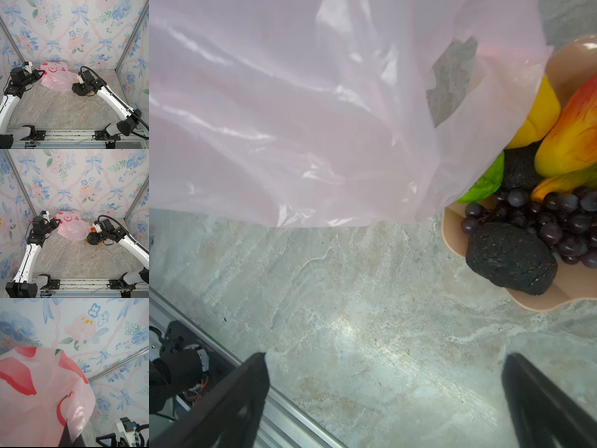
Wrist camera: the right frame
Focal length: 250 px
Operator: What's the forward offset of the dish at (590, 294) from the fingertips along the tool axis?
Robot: Approximately 12.7 centimetres
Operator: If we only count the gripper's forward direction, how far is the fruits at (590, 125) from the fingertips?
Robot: Approximately 16.9 centimetres
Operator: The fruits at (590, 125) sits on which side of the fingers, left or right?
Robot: Right
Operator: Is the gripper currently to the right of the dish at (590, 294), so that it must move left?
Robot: No
